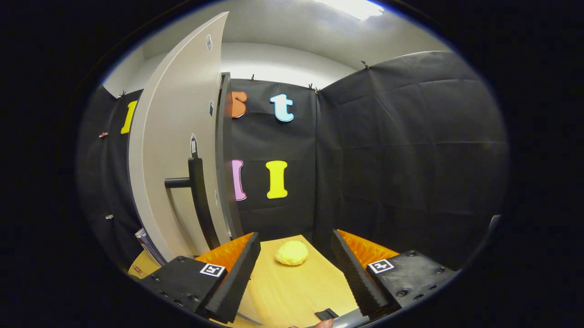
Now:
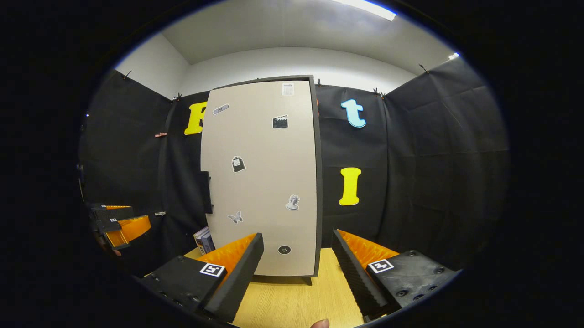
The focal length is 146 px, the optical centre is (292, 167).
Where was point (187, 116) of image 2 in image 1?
[125, 115]
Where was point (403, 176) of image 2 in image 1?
[331, 168]
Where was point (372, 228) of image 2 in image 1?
[306, 221]
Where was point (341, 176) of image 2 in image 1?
[266, 169]
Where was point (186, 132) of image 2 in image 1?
[122, 131]
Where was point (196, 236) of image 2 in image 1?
[137, 235]
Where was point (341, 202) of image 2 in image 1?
[269, 195]
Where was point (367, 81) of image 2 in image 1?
[304, 76]
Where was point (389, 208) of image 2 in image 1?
[320, 200]
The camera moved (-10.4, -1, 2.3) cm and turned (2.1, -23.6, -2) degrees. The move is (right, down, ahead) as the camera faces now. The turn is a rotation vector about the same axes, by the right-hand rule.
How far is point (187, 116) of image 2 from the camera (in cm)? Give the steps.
In image 1: (125, 115)
Lens distortion: too large to triangulate
Estimated depth: about 79.6 cm
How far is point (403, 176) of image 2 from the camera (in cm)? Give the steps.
In image 1: (331, 168)
Lens distortion: too large to triangulate
Estimated depth: about 79.8 cm
